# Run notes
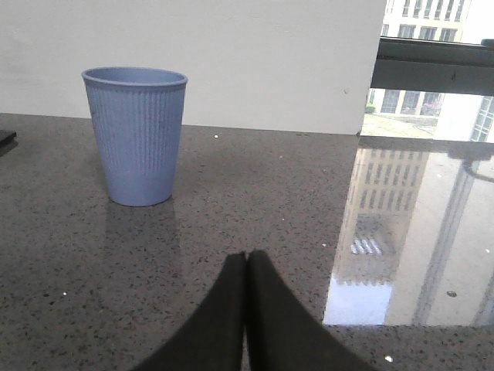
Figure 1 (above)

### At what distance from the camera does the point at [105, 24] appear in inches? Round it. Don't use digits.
Twenty inches.

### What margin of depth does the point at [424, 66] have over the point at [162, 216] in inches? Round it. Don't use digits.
Sixteen inches.

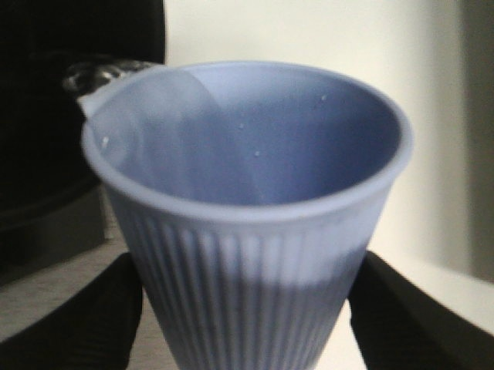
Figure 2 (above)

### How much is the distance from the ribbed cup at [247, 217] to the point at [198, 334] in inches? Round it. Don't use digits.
Two inches.

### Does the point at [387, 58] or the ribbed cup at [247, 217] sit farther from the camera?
The point at [387, 58].

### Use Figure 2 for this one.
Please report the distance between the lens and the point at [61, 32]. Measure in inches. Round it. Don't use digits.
Eight inches.

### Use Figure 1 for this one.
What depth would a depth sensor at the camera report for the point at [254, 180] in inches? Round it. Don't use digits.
Sixteen inches.

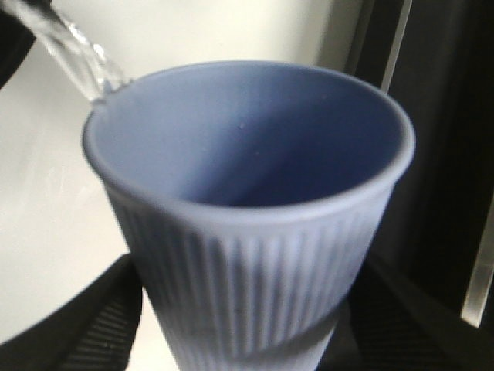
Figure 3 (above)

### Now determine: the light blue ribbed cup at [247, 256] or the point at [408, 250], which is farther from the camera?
The point at [408, 250].

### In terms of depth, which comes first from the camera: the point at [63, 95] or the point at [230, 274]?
The point at [230, 274].

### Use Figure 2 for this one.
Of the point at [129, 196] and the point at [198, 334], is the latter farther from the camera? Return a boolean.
True

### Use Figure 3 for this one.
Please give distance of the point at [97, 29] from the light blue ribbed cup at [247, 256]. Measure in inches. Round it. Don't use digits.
Fourteen inches.

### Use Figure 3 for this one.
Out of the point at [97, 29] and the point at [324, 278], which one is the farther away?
The point at [97, 29].

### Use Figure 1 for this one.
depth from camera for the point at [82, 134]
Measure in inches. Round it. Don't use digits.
Nineteen inches.

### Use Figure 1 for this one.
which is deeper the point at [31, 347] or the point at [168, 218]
The point at [168, 218].

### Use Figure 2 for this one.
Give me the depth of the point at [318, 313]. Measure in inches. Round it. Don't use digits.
Four inches.

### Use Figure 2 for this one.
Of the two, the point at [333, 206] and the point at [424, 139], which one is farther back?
The point at [424, 139].

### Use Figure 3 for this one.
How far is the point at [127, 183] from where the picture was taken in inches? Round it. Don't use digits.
Three inches.

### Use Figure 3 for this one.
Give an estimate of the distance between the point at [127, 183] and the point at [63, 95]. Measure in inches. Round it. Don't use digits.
Thirteen inches.

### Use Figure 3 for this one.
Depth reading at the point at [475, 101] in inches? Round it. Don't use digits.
Twelve inches.

